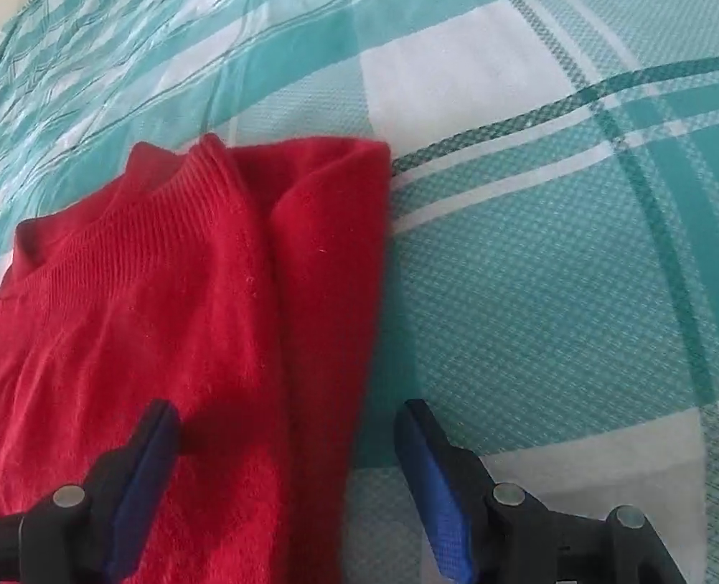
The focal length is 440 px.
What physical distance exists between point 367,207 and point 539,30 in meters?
0.10

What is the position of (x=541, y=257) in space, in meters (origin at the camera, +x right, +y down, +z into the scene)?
(0.048, -0.009, 0.110)

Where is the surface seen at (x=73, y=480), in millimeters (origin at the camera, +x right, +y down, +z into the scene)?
(-99, 69, 123)

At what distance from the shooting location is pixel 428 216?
0.431 feet

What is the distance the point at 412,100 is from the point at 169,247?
0.360 ft

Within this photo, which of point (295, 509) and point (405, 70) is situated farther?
point (405, 70)

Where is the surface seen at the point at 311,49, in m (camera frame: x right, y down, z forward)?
(-0.021, -0.128, 0.208)

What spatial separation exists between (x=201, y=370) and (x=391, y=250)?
6.8 centimetres

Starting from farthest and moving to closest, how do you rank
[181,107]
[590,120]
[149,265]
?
[181,107] > [149,265] > [590,120]

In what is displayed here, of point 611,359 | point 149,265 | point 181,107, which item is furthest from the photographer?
point 181,107

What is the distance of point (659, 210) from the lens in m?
0.10

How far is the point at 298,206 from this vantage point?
5.08 inches

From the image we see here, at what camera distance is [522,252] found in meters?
0.11

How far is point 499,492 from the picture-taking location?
0.254 ft

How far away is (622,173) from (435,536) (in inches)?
4.04

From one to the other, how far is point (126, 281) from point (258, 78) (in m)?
0.13

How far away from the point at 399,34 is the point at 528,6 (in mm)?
62

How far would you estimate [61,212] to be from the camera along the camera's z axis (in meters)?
0.24

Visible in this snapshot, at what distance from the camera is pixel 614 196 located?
10.4 cm

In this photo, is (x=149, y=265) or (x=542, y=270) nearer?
(x=542, y=270)

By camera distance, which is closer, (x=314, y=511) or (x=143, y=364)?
(x=314, y=511)

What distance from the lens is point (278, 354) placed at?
114 millimetres

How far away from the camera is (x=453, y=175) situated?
0.13 m
